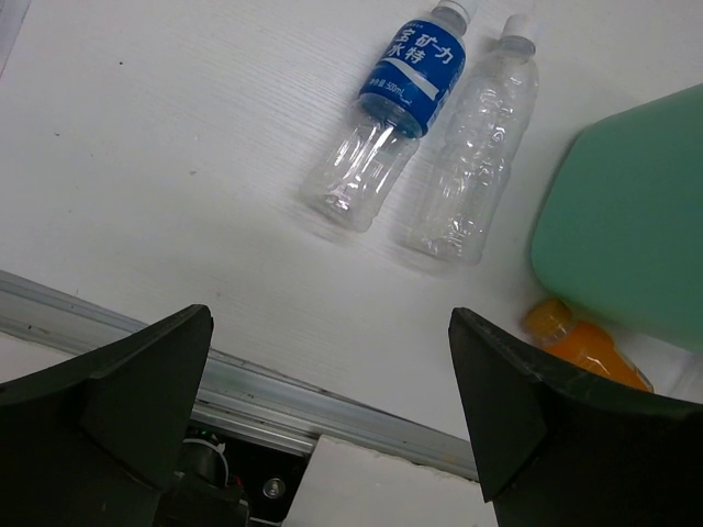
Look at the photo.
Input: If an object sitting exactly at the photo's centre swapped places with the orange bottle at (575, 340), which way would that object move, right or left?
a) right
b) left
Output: a)
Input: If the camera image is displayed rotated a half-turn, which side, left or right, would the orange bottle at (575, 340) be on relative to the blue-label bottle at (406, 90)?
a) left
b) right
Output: a)
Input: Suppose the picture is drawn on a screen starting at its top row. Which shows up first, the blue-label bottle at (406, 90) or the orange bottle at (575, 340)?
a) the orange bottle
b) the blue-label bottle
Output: b)
